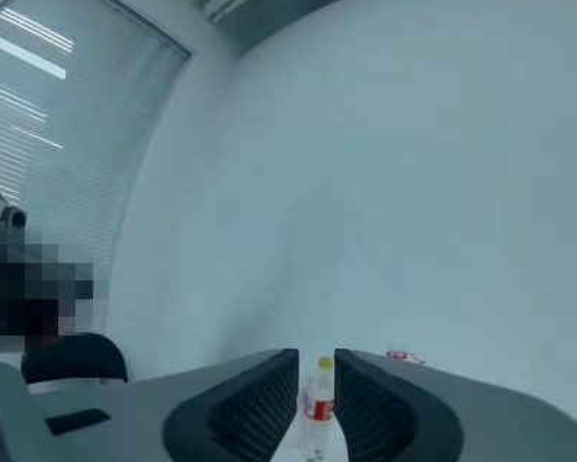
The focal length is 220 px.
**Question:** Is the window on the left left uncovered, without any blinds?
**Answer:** No, it has blinds.

**Question:** how far away is the point at (x=319, y=401) from the camera in this shot
Tell me briefly.
**Answer:** The depth of the point at (x=319, y=401) is 15.6 in.

**Question:** Compute the norm of the vector from the point at (x=319, y=401) to the surface at (x=185, y=109). Use a full sentence.
**Answer:** The distance separating the point at (x=319, y=401) and the surface at (x=185, y=109) is roughly 61.9 in.

**Question:** Determine whether the surface at (x=326, y=310) or the surface at (x=471, y=362) is closer to the camera. Use a full sentence.
**Answer:** When the surface at (x=326, y=310) and the surface at (x=471, y=362) are compared by distance to the camera, the closer is the surface at (x=471, y=362).

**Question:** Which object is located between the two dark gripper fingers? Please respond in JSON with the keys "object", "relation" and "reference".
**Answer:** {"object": "clear bottle with a yellow cap", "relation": "between", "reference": "the two dark gripper fingers"}

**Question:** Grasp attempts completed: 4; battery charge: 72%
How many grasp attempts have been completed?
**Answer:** The number of grasp attempts completed is 4.

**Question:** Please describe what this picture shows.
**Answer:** The picture shows a wide-angle indoor view past two dark, ridged gripper fingers, with a clear bottle bearing a red label and a yellow cap between them, a large pale wall behind, and a window with blinds and a black chair back on the left.

